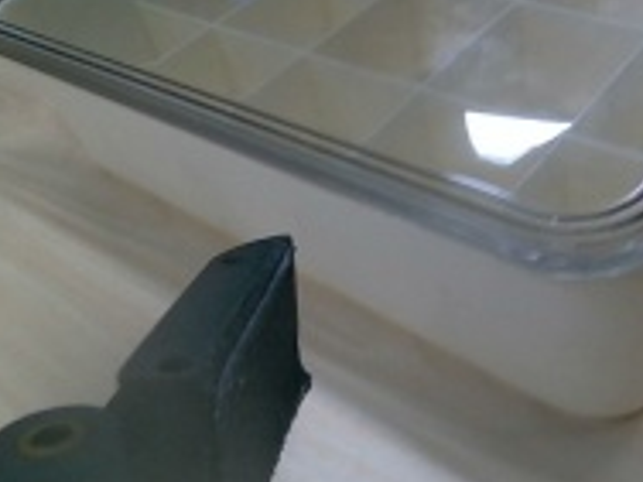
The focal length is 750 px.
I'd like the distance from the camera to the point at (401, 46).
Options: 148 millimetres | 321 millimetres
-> 321 millimetres
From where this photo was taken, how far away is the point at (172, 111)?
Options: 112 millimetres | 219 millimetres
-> 219 millimetres
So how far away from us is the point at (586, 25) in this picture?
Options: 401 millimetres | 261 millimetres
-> 261 millimetres
